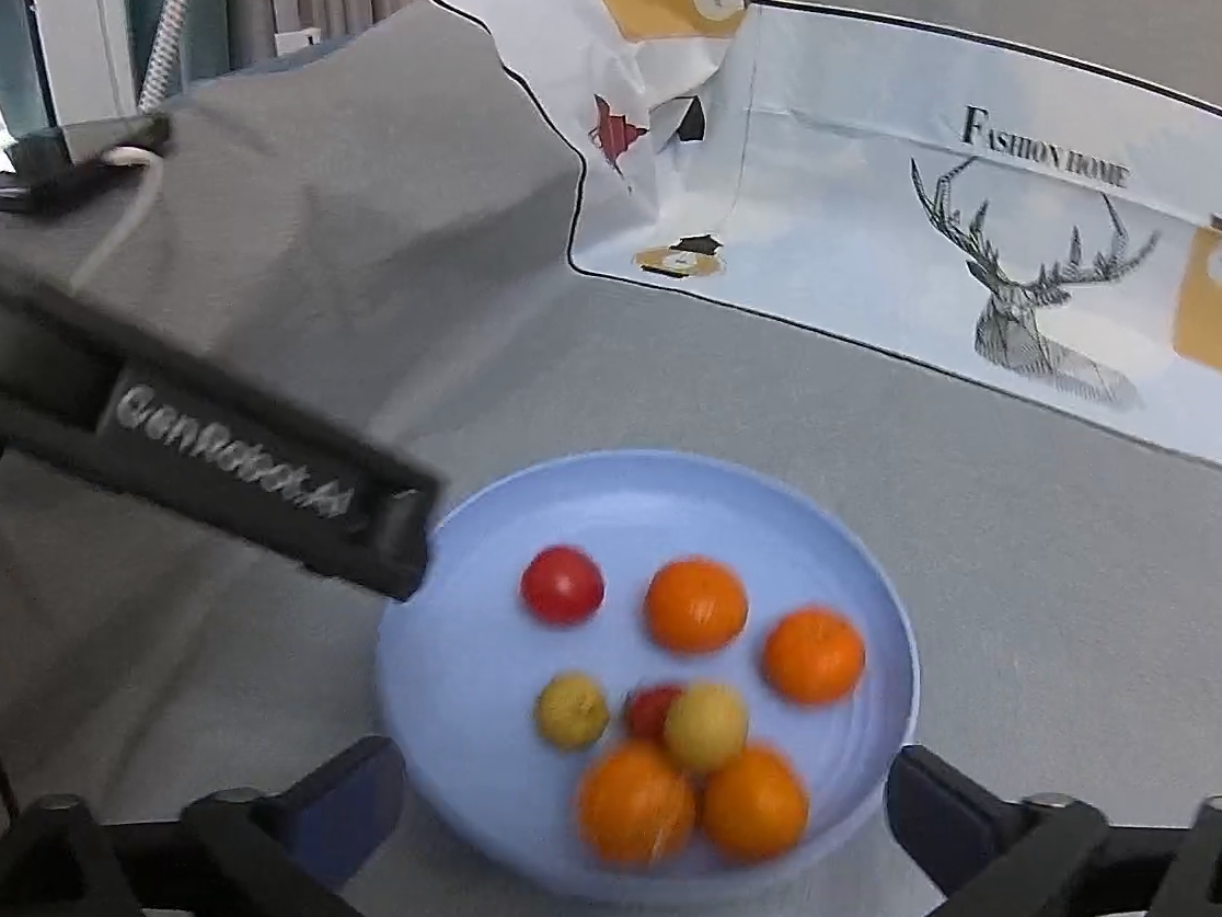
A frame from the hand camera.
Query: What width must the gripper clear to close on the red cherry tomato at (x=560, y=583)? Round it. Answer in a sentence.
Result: In reality, the red cherry tomato at (x=560, y=583) is 3 cm wide.
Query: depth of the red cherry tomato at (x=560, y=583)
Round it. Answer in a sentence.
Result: The depth at the red cherry tomato at (x=560, y=583) is 31 cm.
